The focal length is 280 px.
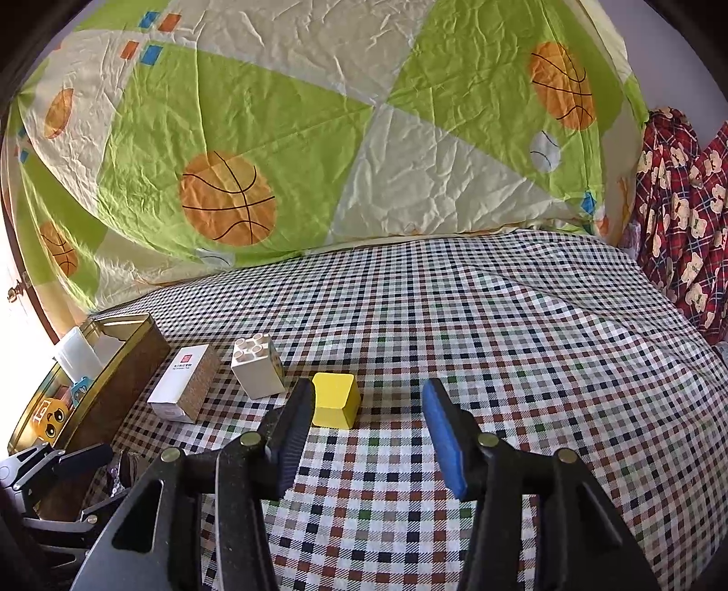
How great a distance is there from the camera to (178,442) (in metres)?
0.169

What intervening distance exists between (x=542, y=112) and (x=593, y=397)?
0.391 metres

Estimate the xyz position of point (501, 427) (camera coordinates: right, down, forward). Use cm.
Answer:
(8.5, 7.2, 15.1)

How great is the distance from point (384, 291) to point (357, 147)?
0.638ft

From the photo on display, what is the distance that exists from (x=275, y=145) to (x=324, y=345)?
0.888 ft

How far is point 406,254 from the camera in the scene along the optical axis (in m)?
0.374

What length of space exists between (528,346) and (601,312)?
0.110 m

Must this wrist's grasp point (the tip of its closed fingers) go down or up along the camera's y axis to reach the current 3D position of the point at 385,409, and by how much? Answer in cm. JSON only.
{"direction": "down", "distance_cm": 2.9}

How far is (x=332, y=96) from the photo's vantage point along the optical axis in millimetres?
276

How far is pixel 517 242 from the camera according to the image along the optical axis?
34.7cm

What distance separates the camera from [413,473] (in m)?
0.139

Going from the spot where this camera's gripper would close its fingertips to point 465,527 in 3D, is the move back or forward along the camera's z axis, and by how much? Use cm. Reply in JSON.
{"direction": "back", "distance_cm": 2.3}

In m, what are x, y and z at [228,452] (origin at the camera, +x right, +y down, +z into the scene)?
(-0.040, 0.040, 0.066)

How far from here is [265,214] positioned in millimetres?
361

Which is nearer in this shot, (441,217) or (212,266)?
(441,217)

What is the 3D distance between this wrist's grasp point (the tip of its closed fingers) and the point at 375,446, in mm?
55

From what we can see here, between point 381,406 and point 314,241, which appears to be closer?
point 381,406

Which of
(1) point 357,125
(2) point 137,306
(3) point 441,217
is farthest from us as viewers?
(2) point 137,306

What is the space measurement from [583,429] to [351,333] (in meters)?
0.207

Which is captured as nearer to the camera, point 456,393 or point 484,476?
point 484,476

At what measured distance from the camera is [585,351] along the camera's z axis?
181 millimetres

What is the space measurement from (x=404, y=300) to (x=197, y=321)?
268 mm

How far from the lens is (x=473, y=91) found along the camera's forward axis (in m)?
0.268

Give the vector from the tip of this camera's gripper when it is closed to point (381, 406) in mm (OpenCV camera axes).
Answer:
(8, 27, 55)

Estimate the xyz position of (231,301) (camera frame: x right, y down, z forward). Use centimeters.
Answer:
(-18.6, -1.6, 35.2)

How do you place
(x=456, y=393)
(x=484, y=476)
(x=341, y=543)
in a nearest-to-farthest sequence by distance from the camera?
(x=484, y=476)
(x=341, y=543)
(x=456, y=393)

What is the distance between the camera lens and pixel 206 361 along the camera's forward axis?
223 mm
